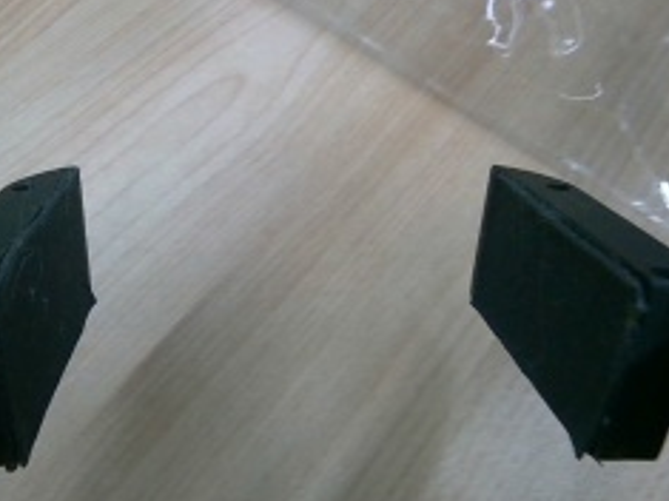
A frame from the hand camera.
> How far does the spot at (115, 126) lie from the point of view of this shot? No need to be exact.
14 centimetres
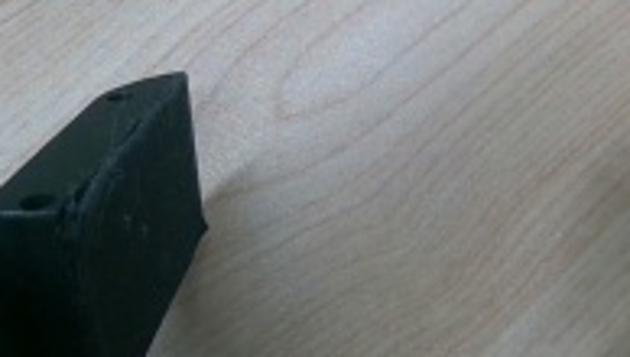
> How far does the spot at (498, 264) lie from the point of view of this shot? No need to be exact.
10 centimetres
